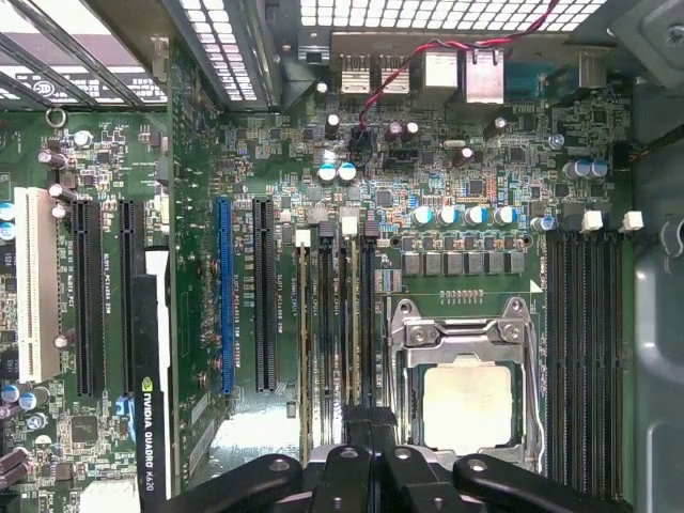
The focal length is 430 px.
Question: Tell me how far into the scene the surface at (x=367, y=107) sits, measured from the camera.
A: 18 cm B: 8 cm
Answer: A

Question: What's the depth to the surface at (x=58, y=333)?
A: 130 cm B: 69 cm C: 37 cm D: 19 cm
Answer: D

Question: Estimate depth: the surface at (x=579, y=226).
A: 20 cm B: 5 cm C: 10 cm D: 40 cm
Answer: A

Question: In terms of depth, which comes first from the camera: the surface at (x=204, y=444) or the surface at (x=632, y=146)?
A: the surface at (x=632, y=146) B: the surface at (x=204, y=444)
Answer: B

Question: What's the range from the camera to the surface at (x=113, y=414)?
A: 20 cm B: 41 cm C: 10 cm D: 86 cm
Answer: A

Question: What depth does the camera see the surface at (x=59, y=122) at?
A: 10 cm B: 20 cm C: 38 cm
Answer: B

